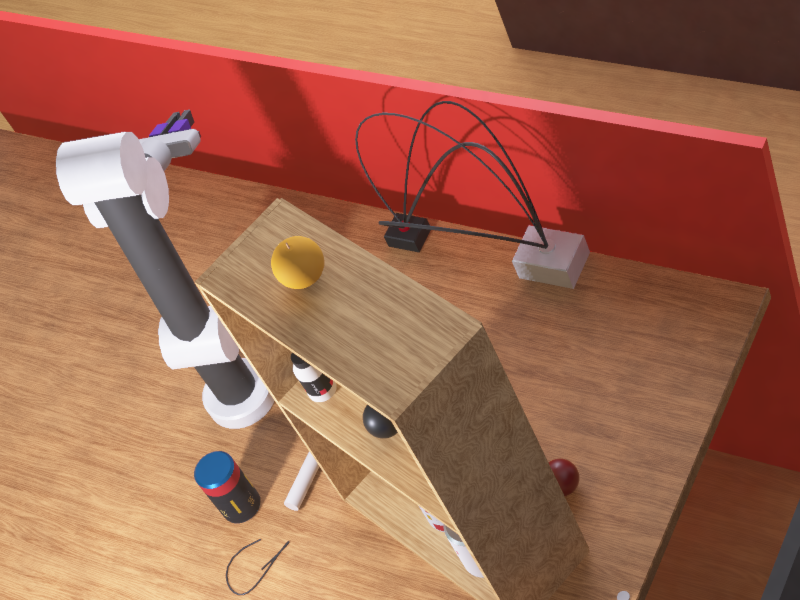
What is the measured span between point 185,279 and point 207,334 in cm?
10.6

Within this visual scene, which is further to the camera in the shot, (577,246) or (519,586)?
(577,246)

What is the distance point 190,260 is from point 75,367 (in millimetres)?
275

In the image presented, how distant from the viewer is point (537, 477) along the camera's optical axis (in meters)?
2.40

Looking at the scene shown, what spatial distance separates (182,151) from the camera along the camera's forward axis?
107.85 inches

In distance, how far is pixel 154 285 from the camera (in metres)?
2.67

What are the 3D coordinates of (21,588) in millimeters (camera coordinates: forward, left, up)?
(2870, 607, -462)

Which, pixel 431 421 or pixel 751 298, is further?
pixel 751 298

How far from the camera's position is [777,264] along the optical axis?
9.215 feet

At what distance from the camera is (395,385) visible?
213.0cm

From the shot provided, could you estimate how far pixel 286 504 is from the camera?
9.143ft

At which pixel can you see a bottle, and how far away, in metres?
(313,380), 2.476 metres

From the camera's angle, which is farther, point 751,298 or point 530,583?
point 751,298

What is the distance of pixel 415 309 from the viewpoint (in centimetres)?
218.6

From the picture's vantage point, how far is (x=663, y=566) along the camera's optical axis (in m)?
3.35

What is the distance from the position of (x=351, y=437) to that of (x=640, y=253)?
73.0 cm

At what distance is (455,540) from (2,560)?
82.1cm

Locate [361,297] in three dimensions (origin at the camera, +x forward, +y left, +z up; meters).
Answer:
(2.223, 0.048, 0.003)
